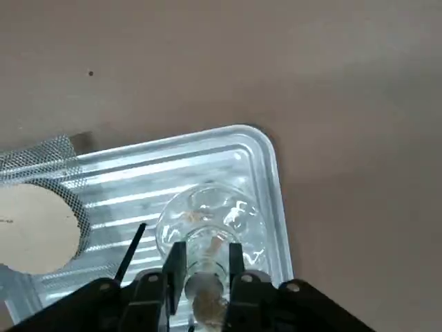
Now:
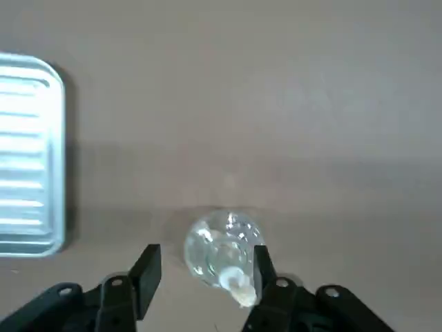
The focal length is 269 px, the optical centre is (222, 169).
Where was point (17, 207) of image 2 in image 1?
hidden
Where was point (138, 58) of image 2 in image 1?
[350, 84]
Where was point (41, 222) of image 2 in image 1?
hidden
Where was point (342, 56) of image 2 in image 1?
out of view
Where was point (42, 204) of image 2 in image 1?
hidden
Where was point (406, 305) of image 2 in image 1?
out of view
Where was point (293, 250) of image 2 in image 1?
out of view
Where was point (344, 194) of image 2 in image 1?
out of view
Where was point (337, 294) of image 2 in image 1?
on the gripper
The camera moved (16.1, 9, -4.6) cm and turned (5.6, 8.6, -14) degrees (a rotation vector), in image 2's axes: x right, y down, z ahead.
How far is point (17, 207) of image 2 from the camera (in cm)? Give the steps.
Match in image 1: hidden, so can't triangulate
Depth by eye ≈ 27.7 cm
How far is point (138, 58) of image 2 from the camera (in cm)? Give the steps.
Match in image 1: (350, 84)
Lens distortion: small
Corrected for the turn = (350, 84) rotated by (-5.6, -8.6, 14) degrees = (314, 142)
Shift in x = 314 - 138 = 176 px
Pixels from centre = 314 - 222 = 92 px
Depth = (focal length · move right - pixels from centre · move ahead) / shift = (269 · 16.1 - 92 · (-4.6)) / 176 = (4330.9 - (-423.2)) / 176 = 4754.1 / 176 = 27.0 cm
